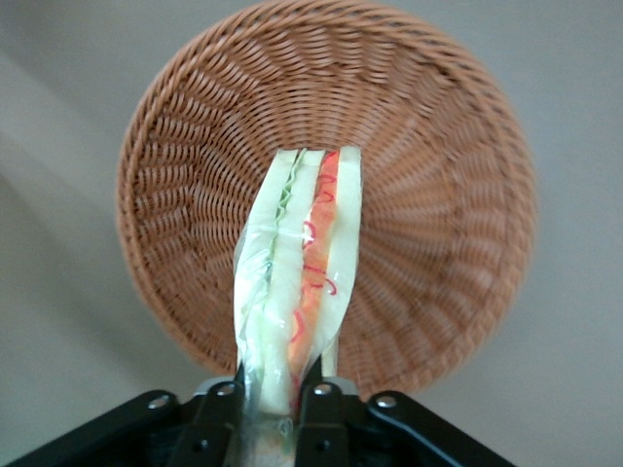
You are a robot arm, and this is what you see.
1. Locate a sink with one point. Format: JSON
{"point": null}
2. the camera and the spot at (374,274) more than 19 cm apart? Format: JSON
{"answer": true}
